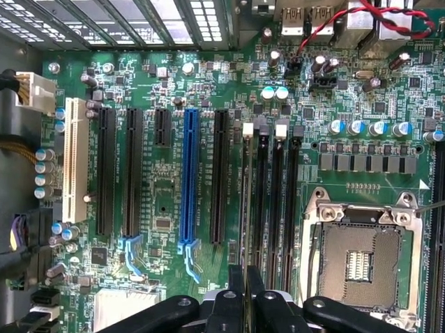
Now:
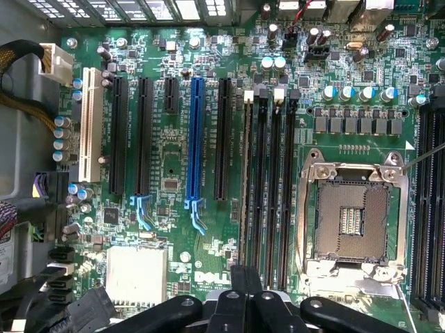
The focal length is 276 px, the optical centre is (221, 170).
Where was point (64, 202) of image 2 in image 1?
[47, 243]
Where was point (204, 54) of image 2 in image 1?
[198, 82]
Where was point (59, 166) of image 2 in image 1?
[42, 202]
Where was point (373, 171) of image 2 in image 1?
[384, 212]
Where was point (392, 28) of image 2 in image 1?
[407, 57]
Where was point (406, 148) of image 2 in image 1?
[421, 187]
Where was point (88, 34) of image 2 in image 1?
[71, 58]
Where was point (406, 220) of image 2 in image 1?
[419, 266]
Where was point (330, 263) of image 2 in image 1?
hidden
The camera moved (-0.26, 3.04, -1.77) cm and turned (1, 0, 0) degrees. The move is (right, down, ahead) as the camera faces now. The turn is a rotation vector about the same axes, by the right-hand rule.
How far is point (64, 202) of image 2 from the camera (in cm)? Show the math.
Match in image 1: (47, 243)
Lens distortion: small
Without the rotation = (47, 243) rotated by (-1, 0, 0) degrees = (46, 248)
Disparity in y = 248 - 202 = 46 px
Pixels from centre = 248 - 170 = 78 px
Depth = (focal length * move down - pixels from centre * move ahead) / disparity = (276 * 3.04 - 78 * (-1.77)) / 46 = (839.04 - (-138.06)) / 46 = 977.1 / 46 = 21.2 cm
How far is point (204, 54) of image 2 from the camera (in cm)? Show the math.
Match in image 1: (198, 82)
Lens distortion: small
Without the rotation = (198, 82) rotated by (-1, 0, 0) degrees = (198, 87)
Disparity in y = 87 - 54 = 33 px
Pixels from centre = 87 - 170 = -83 px
Depth = (focal length * move down - pixels from centre * move ahead) / disparity = (276 * 3.04 - (-83) * (-1.77)) / 33 = (839.04 - 146.91) / 33 = 692.13 / 33 = 21.0 cm
